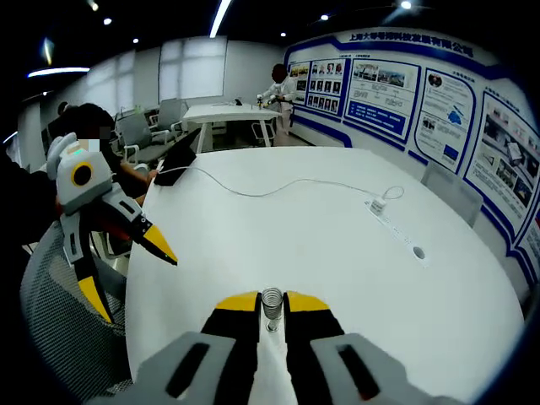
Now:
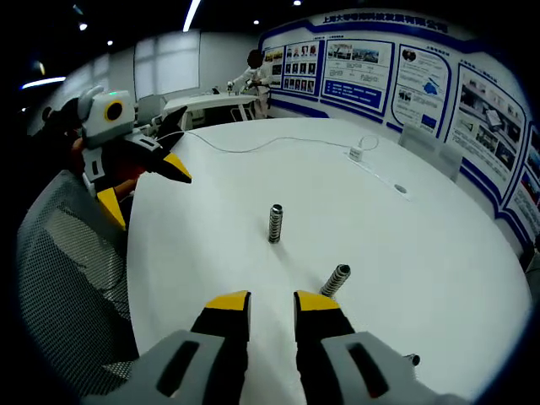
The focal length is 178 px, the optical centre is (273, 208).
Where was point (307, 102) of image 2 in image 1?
[330, 122]
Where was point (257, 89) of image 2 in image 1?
[280, 105]
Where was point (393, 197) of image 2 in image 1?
[410, 263]
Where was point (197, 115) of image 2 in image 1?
[219, 124]
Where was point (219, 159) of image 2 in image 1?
[228, 206]
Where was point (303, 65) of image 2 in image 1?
[328, 83]
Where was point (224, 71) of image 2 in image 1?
[248, 81]
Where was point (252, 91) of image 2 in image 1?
[275, 107]
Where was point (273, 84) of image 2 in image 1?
[297, 100]
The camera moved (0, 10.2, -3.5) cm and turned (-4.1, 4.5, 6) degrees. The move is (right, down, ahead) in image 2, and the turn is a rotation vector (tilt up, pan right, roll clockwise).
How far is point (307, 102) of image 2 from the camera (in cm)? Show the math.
In image 1: (330, 122)
Lens distortion: too large to triangulate
Estimated depth ≈ 279.5 cm
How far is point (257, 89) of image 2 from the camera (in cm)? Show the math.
In image 1: (280, 105)
Lens distortion: too large to triangulate
Estimated depth ≈ 214.6 cm
